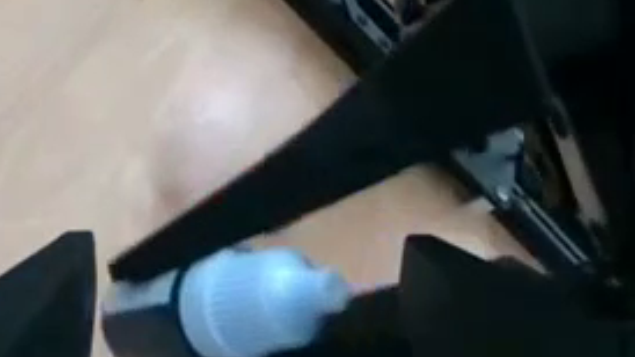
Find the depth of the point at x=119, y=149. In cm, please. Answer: 34.3
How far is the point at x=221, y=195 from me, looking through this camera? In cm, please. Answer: 12.4
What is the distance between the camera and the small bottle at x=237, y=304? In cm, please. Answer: 11.7
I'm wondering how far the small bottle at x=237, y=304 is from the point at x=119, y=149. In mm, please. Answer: 242
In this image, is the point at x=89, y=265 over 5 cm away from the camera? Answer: Yes
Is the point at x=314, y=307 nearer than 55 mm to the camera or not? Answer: No
